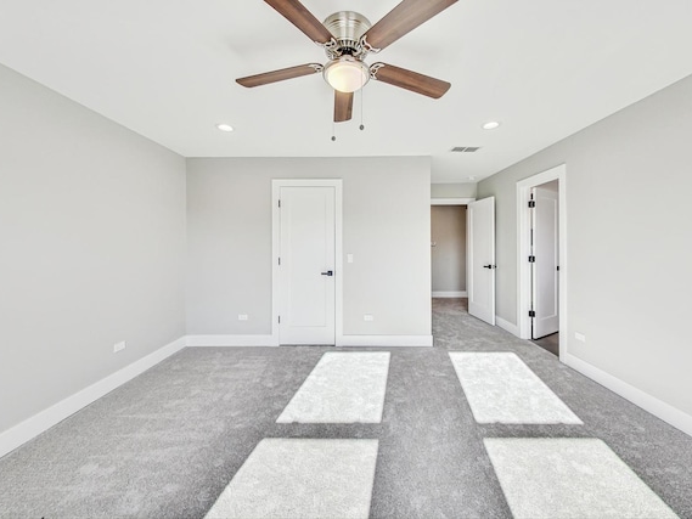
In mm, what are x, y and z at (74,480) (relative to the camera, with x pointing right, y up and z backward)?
(-1492, -1221, -1637)

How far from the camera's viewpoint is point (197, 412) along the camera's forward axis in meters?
2.29

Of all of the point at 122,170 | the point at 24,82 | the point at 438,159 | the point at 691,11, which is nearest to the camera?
the point at 691,11

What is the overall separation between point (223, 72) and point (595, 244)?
344 centimetres

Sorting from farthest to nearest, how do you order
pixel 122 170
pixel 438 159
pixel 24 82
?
pixel 438 159
pixel 122 170
pixel 24 82

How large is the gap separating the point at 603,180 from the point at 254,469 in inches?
141

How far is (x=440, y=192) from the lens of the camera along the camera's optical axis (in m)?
5.25

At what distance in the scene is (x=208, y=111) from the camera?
8.11ft

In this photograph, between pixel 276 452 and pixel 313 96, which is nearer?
pixel 276 452

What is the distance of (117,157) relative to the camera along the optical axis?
2744 mm

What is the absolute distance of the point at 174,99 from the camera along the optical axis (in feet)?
7.47

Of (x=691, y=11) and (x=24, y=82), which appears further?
(x=24, y=82)

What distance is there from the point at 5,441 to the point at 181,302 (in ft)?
6.36

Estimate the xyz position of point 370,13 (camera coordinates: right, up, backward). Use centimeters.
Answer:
(12, 123, -144)

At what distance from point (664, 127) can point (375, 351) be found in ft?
10.6

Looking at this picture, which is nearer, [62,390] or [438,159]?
[62,390]

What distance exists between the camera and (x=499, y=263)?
14.7 feet

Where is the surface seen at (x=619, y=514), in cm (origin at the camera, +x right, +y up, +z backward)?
(130, -121, -134)

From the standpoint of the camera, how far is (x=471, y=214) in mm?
5155

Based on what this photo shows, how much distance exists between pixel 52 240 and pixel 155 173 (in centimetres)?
130

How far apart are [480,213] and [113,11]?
190 inches

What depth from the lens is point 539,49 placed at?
5.42 ft

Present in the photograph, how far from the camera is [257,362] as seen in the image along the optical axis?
324 cm
